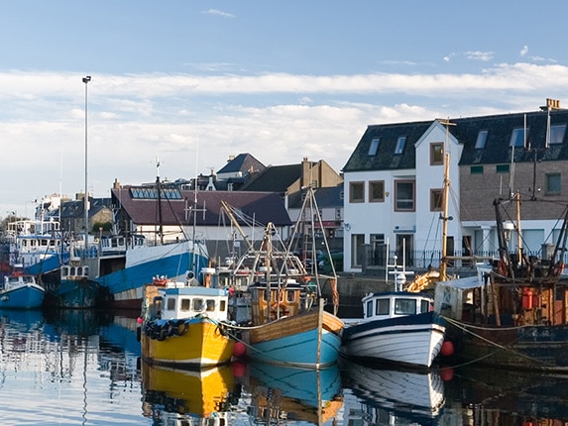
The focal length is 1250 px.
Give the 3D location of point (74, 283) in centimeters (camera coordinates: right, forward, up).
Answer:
(-1014, 6014, -344)

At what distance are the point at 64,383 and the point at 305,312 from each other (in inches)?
264

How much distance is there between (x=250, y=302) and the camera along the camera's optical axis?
1475 inches

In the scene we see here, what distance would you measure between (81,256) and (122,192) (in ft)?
34.9

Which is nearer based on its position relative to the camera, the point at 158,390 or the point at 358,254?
the point at 158,390

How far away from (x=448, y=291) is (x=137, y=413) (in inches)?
498

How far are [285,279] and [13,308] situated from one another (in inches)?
1148

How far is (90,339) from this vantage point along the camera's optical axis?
145 ft

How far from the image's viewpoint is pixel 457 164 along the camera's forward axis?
5480 centimetres

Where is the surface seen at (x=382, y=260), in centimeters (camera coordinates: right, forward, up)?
(451, 5738, -217)

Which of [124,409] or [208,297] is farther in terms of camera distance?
[208,297]

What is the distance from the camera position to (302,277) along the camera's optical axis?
128 ft

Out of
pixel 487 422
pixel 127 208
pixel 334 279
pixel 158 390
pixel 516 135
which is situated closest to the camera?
pixel 487 422

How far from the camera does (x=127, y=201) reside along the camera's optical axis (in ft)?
244

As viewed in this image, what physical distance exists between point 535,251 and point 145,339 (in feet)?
73.0

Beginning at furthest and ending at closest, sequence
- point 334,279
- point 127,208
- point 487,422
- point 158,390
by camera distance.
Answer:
point 127,208 → point 334,279 → point 158,390 → point 487,422

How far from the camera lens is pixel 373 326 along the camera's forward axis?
33.6 meters

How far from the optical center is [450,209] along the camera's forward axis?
54261mm

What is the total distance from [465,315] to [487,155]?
19.9 m

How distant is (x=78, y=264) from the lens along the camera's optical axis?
209ft

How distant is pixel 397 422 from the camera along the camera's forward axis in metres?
24.9

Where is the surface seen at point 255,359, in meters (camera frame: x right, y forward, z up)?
(-0.79, 34.33, -4.03)
